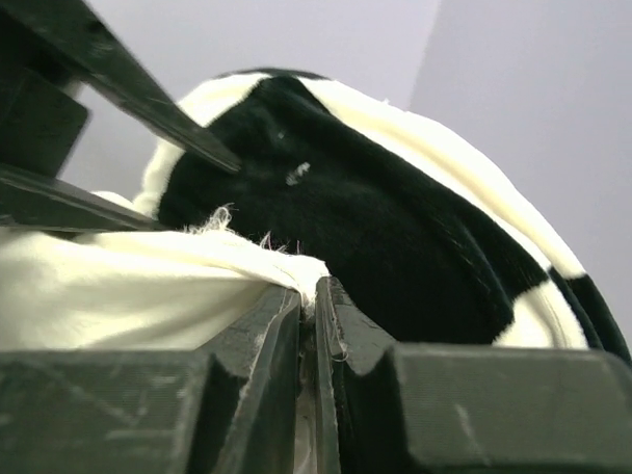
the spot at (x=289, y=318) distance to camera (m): 0.10
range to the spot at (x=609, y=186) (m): 0.49
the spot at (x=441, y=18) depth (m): 0.67
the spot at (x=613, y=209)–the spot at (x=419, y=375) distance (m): 0.57
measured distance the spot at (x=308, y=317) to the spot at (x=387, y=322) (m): 0.05
